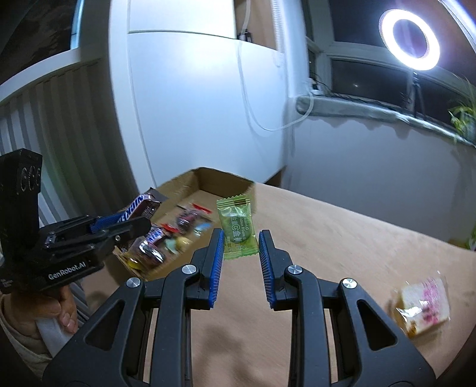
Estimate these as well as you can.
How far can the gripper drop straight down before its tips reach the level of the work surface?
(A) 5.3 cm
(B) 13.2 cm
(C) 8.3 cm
B
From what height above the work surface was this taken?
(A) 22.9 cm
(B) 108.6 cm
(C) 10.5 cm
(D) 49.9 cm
A
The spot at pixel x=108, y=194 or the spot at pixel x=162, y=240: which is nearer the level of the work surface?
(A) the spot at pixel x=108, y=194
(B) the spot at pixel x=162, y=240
B
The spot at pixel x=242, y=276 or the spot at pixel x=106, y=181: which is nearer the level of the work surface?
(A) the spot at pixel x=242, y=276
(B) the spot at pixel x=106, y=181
A
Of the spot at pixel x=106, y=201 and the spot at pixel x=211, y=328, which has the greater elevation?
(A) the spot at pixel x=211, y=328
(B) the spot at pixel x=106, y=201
B
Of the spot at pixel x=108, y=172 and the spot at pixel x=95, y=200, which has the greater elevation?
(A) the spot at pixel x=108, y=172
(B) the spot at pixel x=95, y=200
A
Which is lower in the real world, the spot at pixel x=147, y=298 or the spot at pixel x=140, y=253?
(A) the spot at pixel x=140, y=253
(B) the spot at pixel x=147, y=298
A
